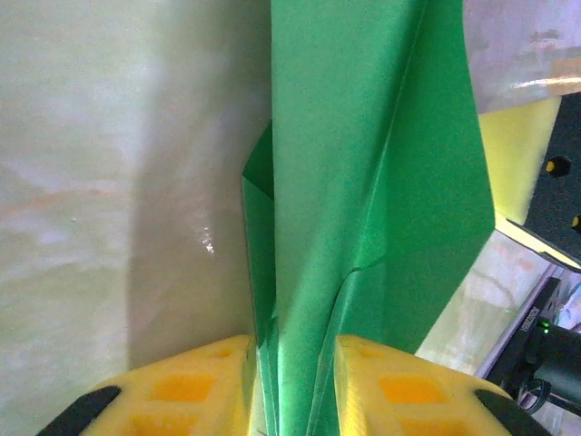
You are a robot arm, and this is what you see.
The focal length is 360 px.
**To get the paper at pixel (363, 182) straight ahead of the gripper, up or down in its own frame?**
up

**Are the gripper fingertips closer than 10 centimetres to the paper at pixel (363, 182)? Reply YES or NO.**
YES

